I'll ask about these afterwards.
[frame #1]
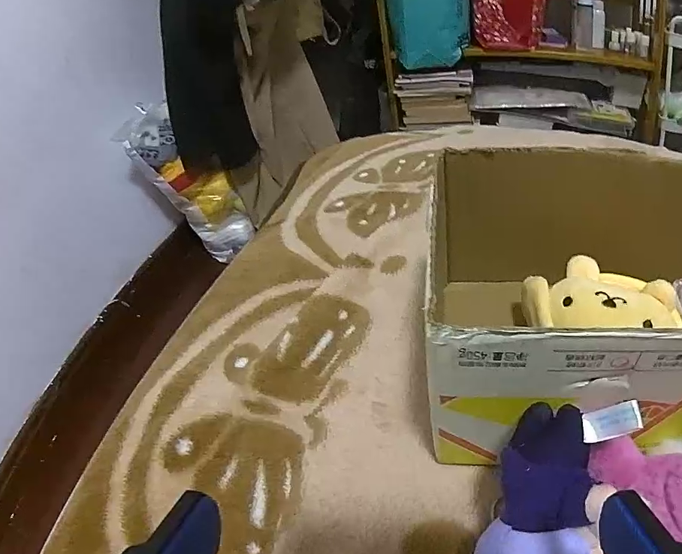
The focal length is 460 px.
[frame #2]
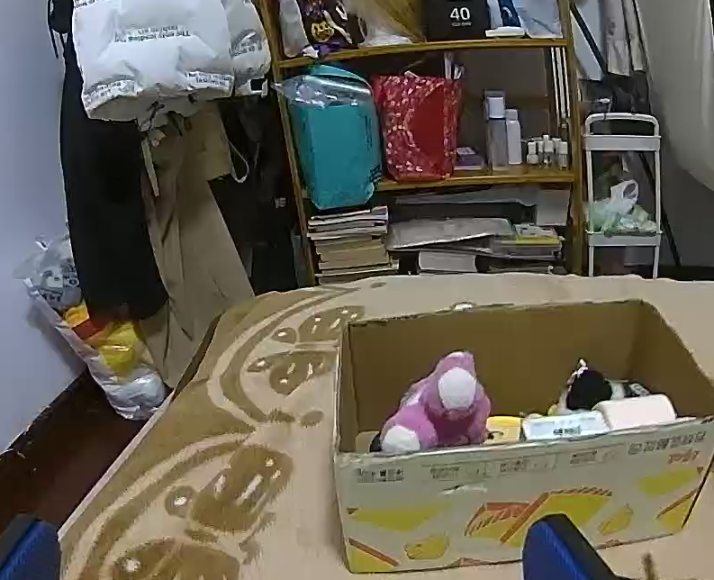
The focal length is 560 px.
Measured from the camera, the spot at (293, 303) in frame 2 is 76.6 cm away.
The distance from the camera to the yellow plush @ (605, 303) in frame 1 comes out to 22.0 cm.
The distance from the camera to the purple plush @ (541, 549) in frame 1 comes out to 12.9 cm.
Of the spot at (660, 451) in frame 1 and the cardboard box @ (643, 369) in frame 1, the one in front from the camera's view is the cardboard box @ (643, 369) in frame 1.
